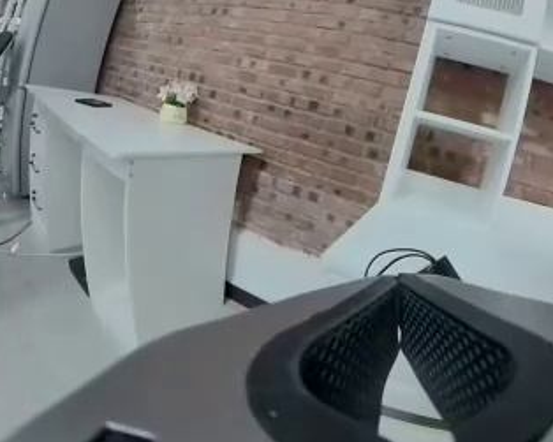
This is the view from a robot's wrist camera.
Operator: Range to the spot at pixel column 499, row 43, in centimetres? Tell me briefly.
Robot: The camera sees the spot at pixel column 499, row 43 at a depth of 36 centimetres.
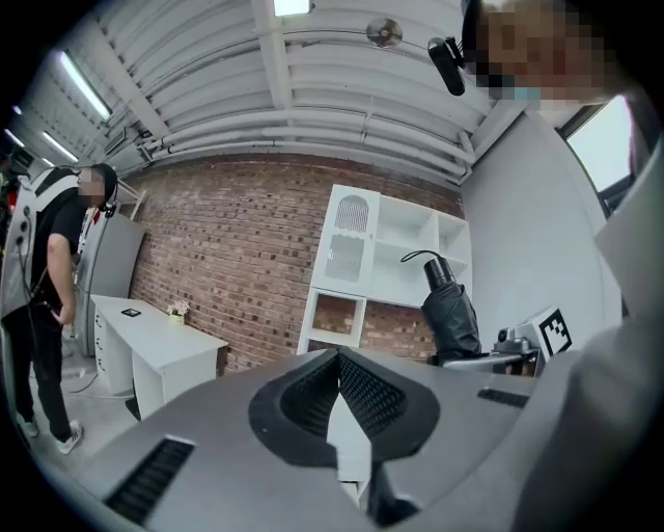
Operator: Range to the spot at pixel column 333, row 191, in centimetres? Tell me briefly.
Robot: The camera sees the spot at pixel column 333, row 191 at a depth of 89 centimetres.
